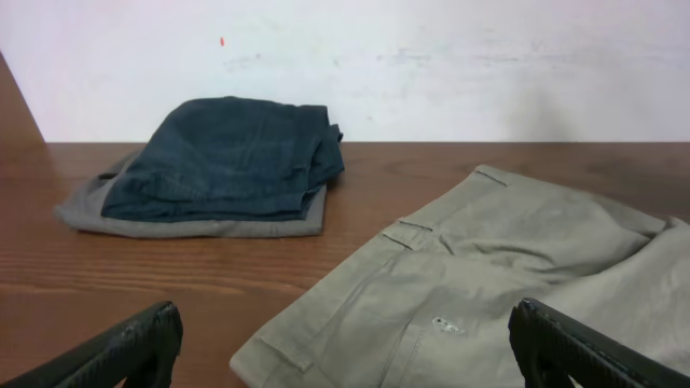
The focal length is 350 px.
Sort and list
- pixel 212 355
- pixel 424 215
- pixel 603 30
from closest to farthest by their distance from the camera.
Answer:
pixel 212 355
pixel 424 215
pixel 603 30

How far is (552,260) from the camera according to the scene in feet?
1.070

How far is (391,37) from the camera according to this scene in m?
0.524

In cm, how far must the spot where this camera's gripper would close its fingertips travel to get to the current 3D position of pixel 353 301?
21.7

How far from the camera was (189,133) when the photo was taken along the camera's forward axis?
0.469 m

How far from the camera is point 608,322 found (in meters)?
0.241

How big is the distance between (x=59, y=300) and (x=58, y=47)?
42.8 centimetres

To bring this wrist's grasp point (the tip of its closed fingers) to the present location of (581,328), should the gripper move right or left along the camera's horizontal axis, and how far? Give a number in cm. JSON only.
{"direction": "right", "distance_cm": 5.0}

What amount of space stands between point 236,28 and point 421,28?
274 millimetres

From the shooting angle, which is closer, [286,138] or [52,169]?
[286,138]

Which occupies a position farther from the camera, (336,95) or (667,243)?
(336,95)

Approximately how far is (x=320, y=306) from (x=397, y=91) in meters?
0.389

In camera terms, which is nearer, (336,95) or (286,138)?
(286,138)

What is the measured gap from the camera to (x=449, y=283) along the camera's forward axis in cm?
31.7

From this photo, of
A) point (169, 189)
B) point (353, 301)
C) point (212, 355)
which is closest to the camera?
point (212, 355)

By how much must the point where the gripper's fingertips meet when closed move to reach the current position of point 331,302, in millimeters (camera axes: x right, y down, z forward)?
(-13, 61, 212)

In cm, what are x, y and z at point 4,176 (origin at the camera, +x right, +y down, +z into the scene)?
(-50.6, -2.7, 51.2)

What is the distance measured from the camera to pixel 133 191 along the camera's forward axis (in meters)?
0.374

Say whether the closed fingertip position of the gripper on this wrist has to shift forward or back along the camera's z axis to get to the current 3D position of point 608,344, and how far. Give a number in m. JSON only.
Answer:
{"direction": "back", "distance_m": 0.029}

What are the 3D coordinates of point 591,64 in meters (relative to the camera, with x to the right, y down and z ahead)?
(0.384, -0.206, 0.545)

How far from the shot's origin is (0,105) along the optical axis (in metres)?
0.545

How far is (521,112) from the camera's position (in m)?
0.586

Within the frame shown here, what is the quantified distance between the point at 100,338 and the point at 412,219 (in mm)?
369

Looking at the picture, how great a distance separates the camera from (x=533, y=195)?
46.0cm

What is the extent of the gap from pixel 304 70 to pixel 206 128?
176 mm

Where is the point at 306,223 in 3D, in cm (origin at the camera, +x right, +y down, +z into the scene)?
(-4.4, 3.1, 38.1)

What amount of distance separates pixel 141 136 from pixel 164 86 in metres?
0.109
